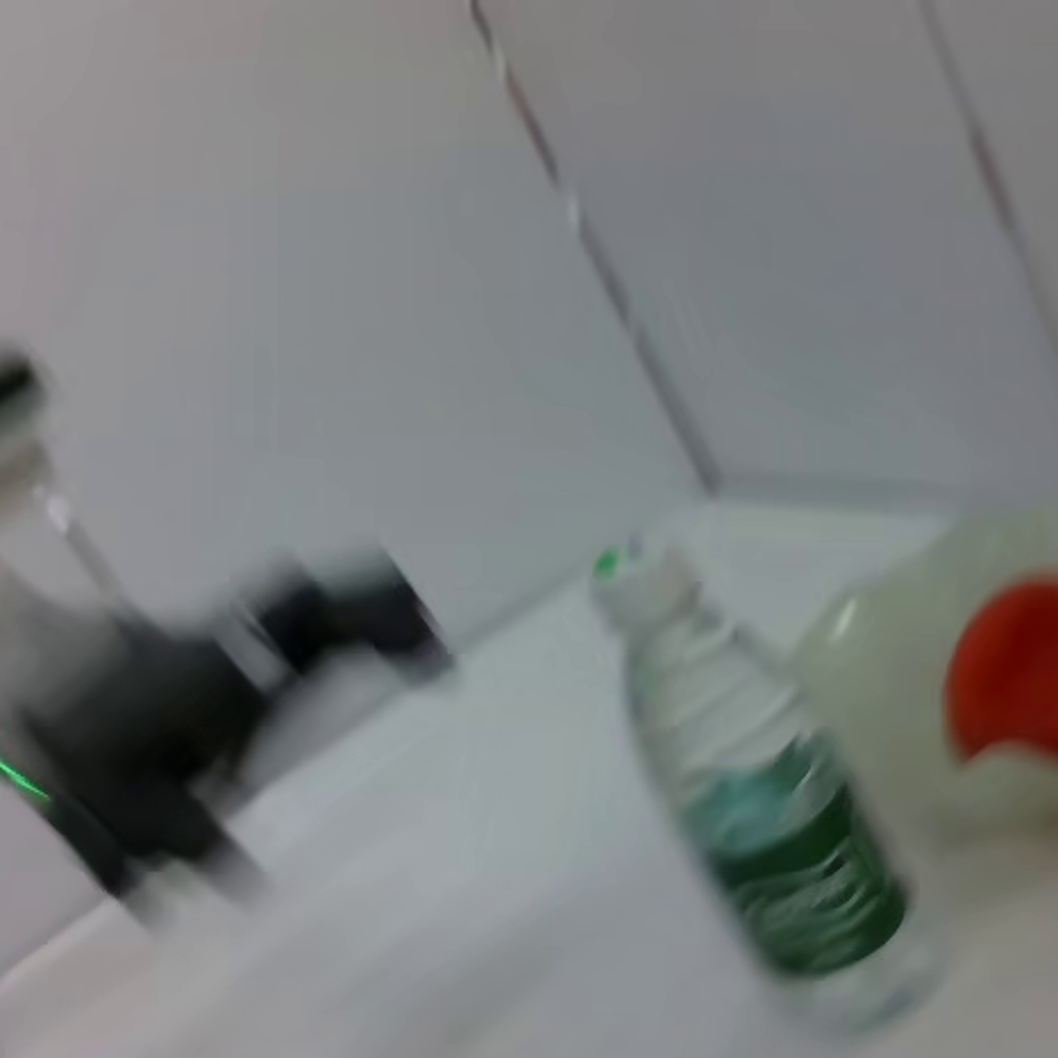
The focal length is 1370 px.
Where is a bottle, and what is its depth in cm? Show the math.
Position in the image: (745, 766)
Opposite edges: (623, 550), (890, 1015)
Size in pixels = √((890 - 623)² + (1015 - 550)²) = 536 px
Physical size ≈ 17.5 cm
Distance = focal length × physical size / size in pixels = 1370 × 17.5 / 536 = 44.7 cm
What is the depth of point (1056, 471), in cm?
72.7
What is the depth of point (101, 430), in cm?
85.9
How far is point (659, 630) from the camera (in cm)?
41.1
